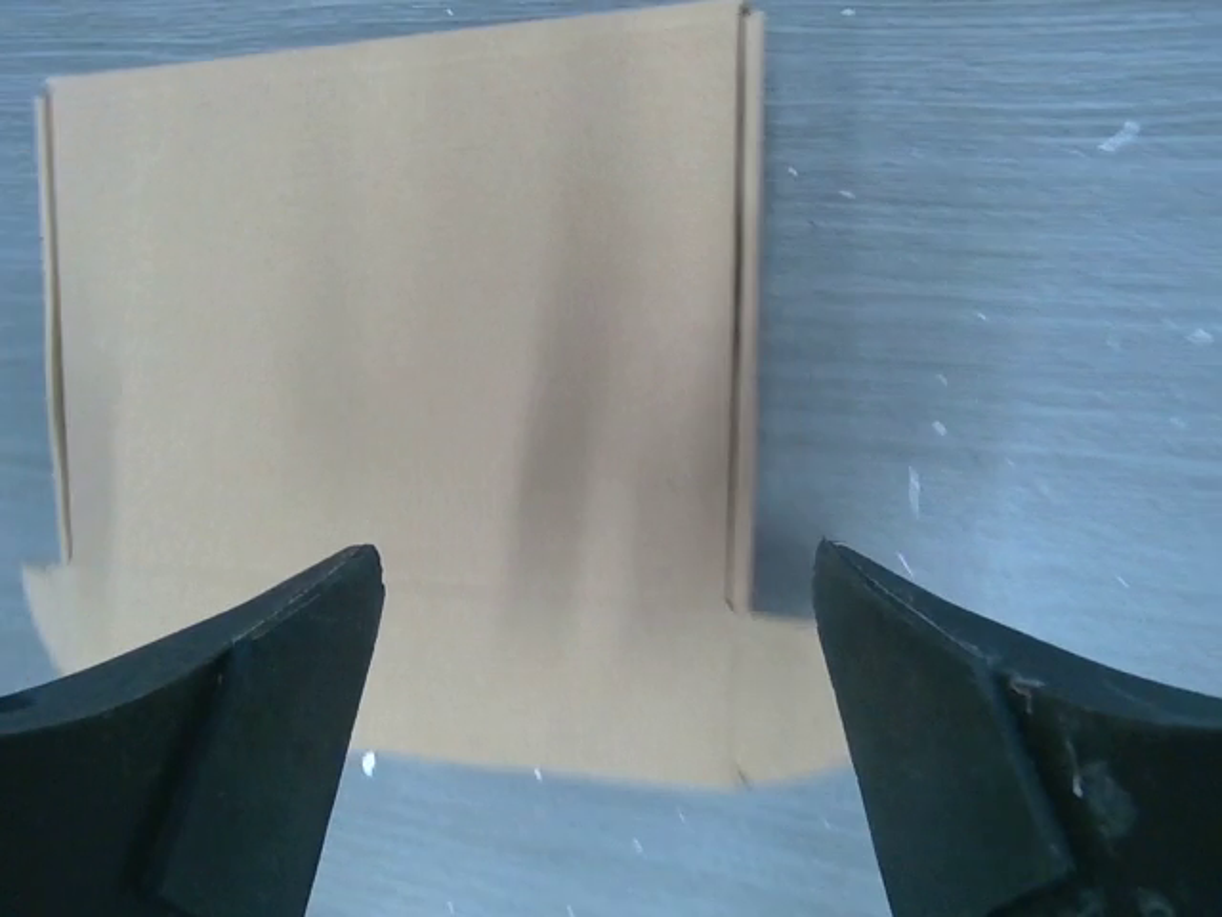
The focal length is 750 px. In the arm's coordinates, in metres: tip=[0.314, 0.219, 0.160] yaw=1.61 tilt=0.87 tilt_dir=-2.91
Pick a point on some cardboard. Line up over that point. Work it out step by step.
Cardboard: at (401, 295)
Going straight down, the gripper lands at: (657, 518)
Gap right in the picture ~ -0.083 m
Gap up in the picture ~ 0.072 m
Picture right, in the arm's axes = (cos(yaw), sin(yaw)) = (cos(1.61), sin(1.61)) = (-0.039, 0.999)
Picture up, in the arm's axes = (-sin(yaw), cos(yaw)) = (-0.999, -0.039)
Move = gap right * picture right + gap up * picture up = -0.083 * (-0.039, 0.999) + 0.072 * (-0.999, -0.039) = (-0.069, -0.086) m
Goal = tip + move = (0.314, 0.219) + (-0.069, -0.086) = (0.245, 0.133) m
Distance to move = sqrt((-0.069)**2 + (-0.086)**2) = 0.110 m
Lined up before the move (within 0.02 m)? 0.110 >= 0.02, so no
